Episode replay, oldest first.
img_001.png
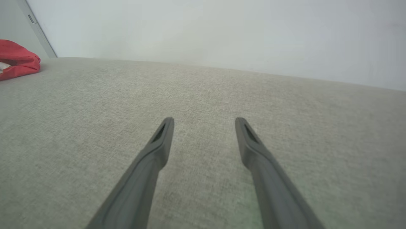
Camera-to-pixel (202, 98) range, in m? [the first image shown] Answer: 0.186 metres
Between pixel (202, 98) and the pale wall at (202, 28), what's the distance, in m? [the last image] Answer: 0.323 metres
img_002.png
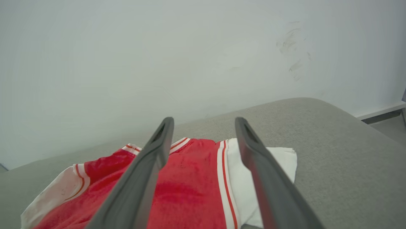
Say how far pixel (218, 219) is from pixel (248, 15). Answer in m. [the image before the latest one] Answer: 0.427 metres
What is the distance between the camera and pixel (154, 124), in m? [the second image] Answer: 0.621 metres
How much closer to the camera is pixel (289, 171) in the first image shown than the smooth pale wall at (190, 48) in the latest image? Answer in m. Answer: 0.396 metres
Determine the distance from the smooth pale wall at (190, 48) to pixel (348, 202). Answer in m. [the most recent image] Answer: 0.505 metres
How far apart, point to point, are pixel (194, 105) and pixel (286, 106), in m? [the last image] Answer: 0.317 metres
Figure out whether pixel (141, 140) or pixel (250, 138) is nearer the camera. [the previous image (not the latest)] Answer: pixel (250, 138)
